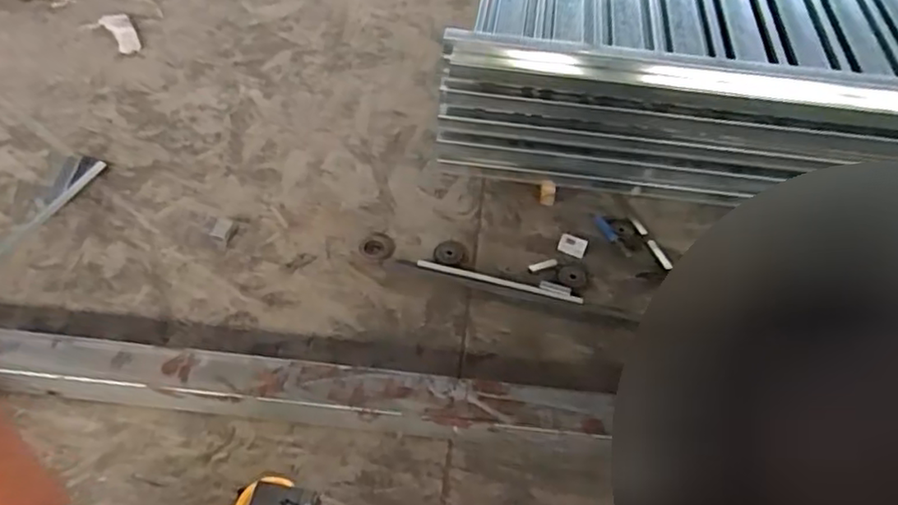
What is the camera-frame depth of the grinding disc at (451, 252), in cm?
176.2
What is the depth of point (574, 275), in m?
1.714
